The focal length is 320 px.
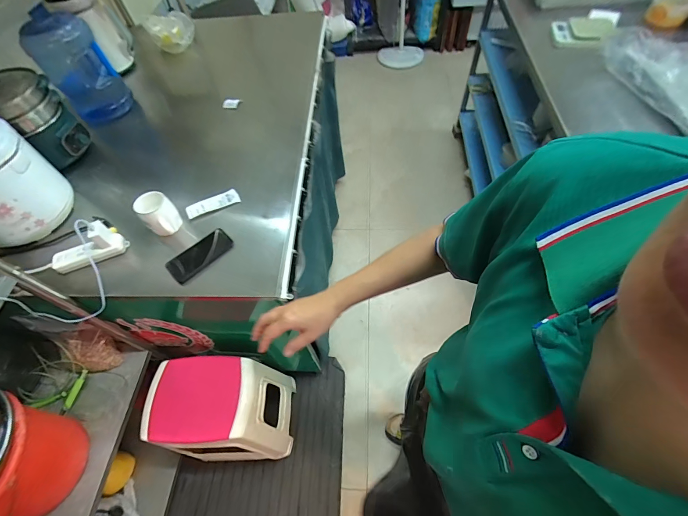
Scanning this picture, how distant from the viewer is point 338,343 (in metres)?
1.489

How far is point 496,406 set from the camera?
25.1cm

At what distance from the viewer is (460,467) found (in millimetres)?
293

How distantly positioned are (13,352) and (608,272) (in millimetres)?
1477

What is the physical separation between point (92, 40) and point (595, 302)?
5.304 feet

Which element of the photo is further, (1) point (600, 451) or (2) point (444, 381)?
(2) point (444, 381)

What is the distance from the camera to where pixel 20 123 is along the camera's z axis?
100.3cm

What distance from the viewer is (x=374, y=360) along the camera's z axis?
1.444 meters

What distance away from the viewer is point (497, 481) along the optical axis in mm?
242

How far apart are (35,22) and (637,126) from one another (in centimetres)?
184.1

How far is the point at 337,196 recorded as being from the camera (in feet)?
6.305

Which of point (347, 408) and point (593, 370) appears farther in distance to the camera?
point (347, 408)

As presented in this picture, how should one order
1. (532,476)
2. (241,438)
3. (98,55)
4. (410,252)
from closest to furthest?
(532,476) < (410,252) < (241,438) < (98,55)

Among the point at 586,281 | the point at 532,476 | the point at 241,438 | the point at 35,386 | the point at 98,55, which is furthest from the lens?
the point at 98,55

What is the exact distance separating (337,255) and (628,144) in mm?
1526

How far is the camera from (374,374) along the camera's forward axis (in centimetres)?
141.4

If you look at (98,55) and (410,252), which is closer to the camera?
(410,252)

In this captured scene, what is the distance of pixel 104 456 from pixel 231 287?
0.622 m

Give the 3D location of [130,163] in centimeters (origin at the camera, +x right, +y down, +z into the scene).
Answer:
(-98.1, -43.4, 149.4)

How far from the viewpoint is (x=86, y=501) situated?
34.59 inches

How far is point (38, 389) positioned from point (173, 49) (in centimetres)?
154.3

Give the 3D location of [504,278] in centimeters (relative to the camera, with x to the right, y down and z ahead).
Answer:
(13.3, 1.7, 26.8)

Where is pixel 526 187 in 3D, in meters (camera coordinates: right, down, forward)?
(0.148, -0.057, 0.262)
